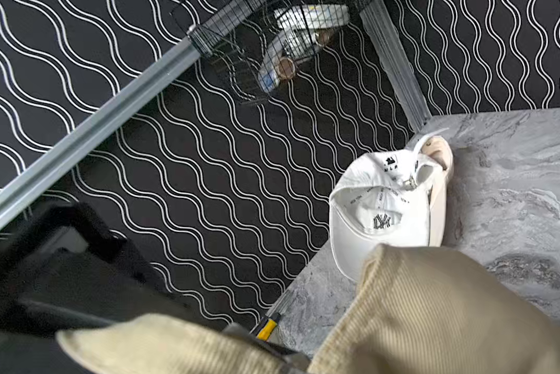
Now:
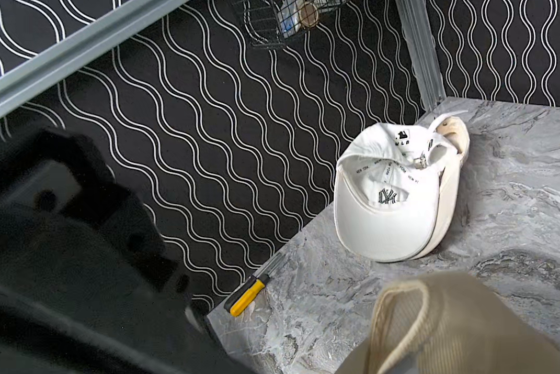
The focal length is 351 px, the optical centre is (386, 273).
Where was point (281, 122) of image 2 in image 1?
[276, 168]
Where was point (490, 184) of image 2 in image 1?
[479, 194]
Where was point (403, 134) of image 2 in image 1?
[391, 160]
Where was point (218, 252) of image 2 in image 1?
[232, 298]
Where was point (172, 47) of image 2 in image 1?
[169, 119]
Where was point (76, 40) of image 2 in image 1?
[84, 128]
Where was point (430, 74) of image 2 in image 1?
[413, 98]
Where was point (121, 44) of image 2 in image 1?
[123, 124]
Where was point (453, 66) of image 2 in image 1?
[433, 87]
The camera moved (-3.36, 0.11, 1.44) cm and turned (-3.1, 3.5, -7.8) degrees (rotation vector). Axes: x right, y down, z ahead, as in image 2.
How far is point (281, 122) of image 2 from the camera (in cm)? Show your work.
Match in image 1: (276, 168)
Lens distortion: small, but non-square pixels can throw off triangulation
Estimated depth ~ 70.3 cm
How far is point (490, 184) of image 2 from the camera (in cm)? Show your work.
Match in image 1: (479, 194)
Lens distortion: small, but non-square pixels can throw off triangulation
Estimated depth ~ 60.8 cm
